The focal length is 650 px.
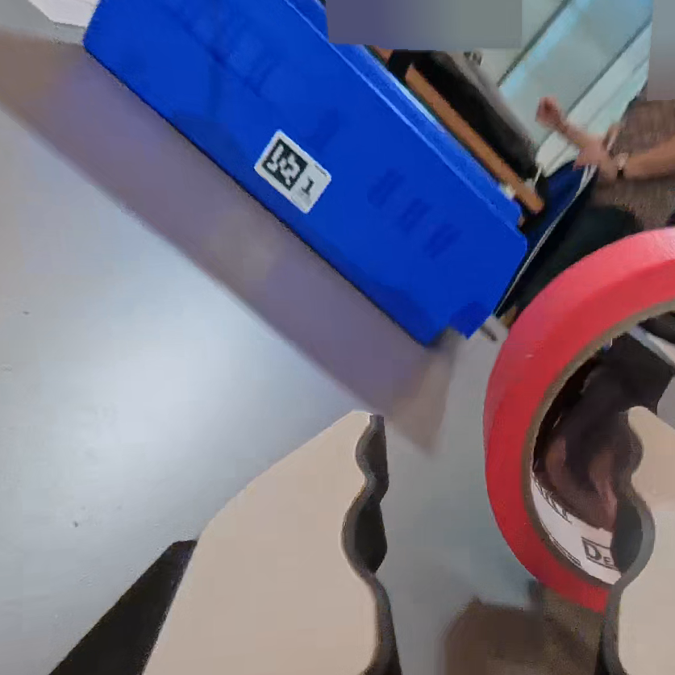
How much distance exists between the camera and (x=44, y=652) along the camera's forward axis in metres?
0.148

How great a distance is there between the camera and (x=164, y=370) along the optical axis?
0.256 m

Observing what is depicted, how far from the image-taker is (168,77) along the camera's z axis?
0.458 meters

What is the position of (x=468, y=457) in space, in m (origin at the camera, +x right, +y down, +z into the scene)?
(0.078, 0.072, 0.364)

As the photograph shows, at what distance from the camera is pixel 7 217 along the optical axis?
0.898 feet

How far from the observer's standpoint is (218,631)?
0.256 feet

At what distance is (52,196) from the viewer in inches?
12.08

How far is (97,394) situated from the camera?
0.225 m

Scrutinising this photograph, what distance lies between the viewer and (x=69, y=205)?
31.0 cm

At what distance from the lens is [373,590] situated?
3.14 inches
